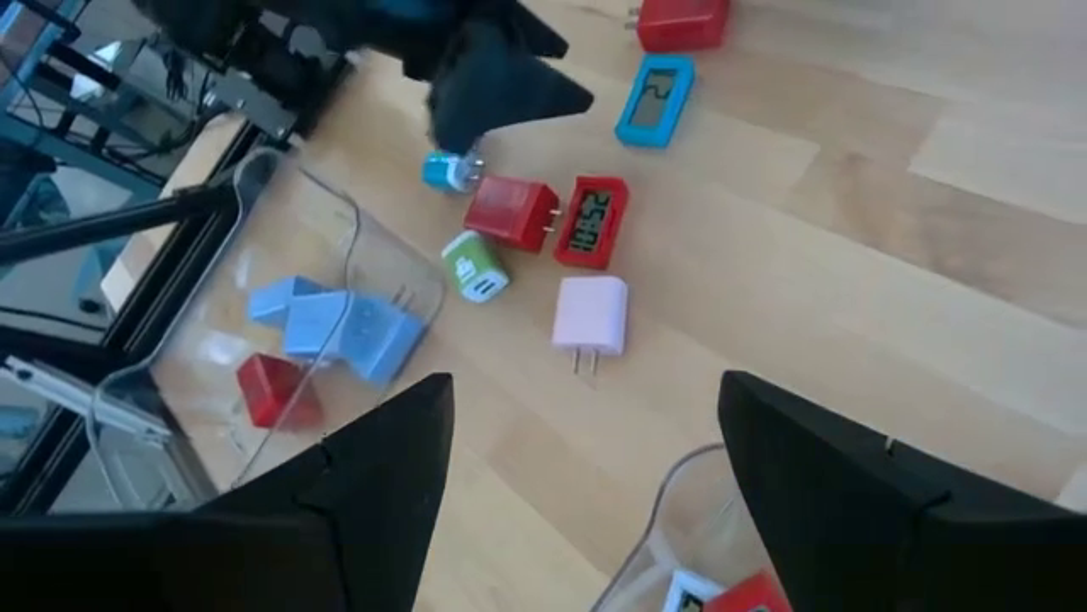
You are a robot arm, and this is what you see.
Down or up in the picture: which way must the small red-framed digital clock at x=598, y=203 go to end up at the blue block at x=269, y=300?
down
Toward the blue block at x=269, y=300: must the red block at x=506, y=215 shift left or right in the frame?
left
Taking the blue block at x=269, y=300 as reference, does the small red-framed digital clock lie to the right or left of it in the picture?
right
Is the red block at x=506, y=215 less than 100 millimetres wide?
yes
